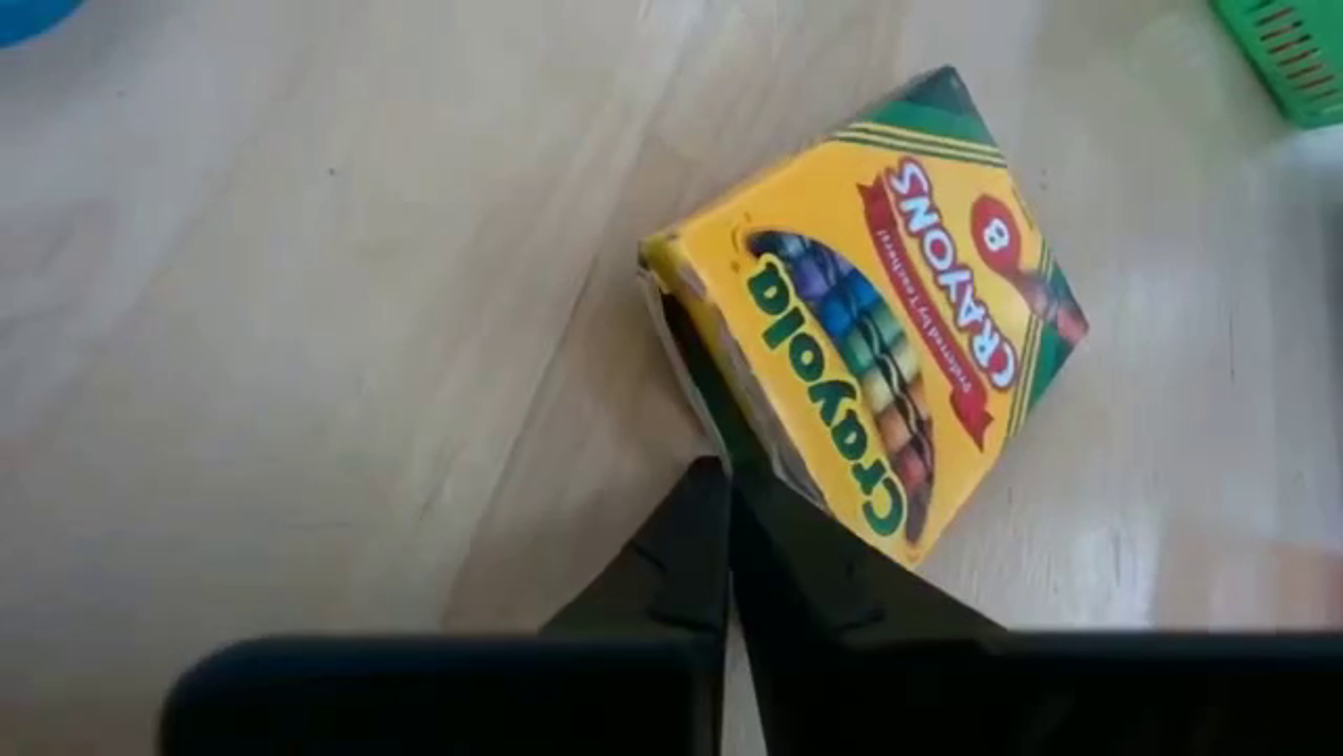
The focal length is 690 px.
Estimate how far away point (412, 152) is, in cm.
9.1
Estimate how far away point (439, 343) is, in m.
0.09
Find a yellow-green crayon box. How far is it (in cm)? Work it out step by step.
Pixel: (861, 282)
Opposite edges: (780, 163), (973, 488)
Size in the image = √((973 - 780)² + (488 - 163)²) = 378 px
Physical size ≈ 6.3 cm
Distance from the camera = focal length · physical size / size in the image = 690 · 6.3 / 378 = 11.5 cm
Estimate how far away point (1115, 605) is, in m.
0.15
